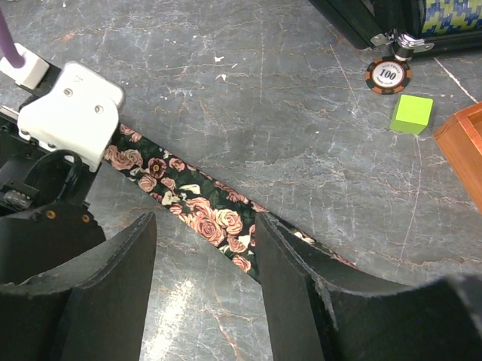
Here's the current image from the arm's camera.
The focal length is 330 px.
[request] Please determine whether the chip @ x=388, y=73 exceeds 20 inches in straight-line distance from the gripper's fingertips.
(1) Yes
(2) No
[reply] 2
[request] Does the small green cube @ x=413, y=110 appear to the left of the jaws?
(1) No
(2) Yes
[reply] 1
